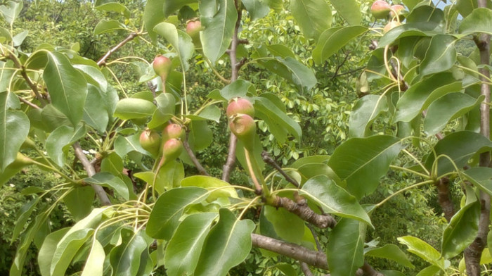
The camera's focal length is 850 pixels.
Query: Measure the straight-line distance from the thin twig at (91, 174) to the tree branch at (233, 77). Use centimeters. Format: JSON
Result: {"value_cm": 19.2}
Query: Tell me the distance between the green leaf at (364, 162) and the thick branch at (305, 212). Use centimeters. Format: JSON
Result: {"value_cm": 6.7}
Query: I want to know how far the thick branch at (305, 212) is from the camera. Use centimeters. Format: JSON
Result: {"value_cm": 71.9}
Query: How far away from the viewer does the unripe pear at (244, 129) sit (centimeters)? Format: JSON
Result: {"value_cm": 67.4}
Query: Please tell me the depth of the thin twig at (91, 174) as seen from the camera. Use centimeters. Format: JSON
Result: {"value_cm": 91.0}
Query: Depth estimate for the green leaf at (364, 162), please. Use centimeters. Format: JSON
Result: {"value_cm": 72.5}
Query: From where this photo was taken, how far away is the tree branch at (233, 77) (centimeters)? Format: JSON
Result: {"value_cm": 85.3}
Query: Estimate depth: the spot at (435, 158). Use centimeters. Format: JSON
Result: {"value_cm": 72.0}
